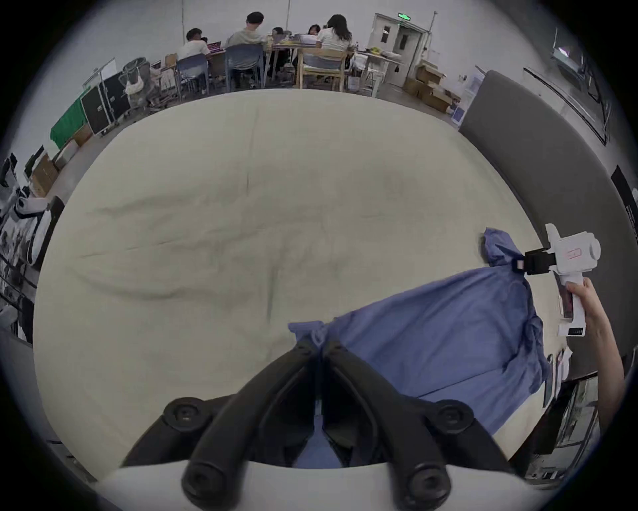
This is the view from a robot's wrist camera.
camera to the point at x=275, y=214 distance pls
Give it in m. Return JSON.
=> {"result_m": 0.281}
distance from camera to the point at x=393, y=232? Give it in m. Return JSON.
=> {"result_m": 0.295}
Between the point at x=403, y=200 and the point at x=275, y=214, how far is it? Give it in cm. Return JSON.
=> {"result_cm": 24.4}
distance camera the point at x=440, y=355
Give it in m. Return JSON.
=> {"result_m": 0.207}
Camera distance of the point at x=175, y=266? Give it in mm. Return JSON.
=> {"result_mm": 221}
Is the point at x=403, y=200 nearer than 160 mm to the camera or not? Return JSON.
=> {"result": false}
